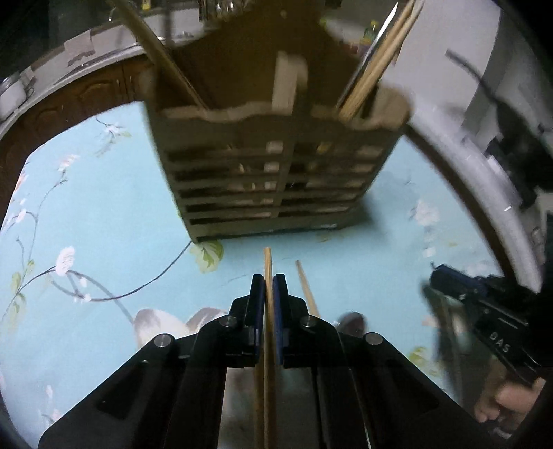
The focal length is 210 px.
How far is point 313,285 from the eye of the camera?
0.163 meters

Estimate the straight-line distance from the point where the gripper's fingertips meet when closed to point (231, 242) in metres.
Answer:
0.058

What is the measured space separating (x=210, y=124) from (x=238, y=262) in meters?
0.110

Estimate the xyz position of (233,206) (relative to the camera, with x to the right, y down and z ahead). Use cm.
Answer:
(-2.2, -1.4, 14.0)

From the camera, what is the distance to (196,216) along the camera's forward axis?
0.141 metres

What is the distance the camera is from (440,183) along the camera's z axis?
273 mm

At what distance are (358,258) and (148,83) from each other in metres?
0.198

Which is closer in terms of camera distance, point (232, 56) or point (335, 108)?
point (232, 56)

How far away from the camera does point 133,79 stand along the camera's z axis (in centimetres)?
70.7

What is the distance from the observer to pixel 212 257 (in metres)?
0.167

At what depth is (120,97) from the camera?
2.437ft

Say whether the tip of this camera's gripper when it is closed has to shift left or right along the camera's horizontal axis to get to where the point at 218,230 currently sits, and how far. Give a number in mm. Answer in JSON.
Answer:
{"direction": "left", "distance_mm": 36}

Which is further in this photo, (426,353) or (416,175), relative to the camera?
(416,175)

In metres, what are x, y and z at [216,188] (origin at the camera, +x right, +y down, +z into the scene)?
(-0.029, -0.023, 0.124)

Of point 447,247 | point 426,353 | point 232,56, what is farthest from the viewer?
point 447,247

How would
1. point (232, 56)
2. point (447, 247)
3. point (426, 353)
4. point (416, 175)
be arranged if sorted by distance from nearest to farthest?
point (232, 56) < point (426, 353) < point (447, 247) < point (416, 175)

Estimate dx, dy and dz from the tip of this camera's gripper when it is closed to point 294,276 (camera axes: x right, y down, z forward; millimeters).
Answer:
(23, 4, 35)

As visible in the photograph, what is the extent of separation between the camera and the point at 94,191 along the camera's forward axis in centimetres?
19.0

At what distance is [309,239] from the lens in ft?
0.610

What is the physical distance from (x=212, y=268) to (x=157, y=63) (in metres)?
0.144

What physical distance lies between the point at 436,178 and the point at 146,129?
483mm

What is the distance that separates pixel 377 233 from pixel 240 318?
0.174 metres

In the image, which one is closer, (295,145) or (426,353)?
(295,145)

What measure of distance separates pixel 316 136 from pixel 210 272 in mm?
123

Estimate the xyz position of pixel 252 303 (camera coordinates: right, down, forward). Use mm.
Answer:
(-6, 34, 90)

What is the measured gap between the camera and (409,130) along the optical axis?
1.166ft

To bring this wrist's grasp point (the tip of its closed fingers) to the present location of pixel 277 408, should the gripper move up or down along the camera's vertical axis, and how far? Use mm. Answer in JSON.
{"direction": "down", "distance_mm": 90}
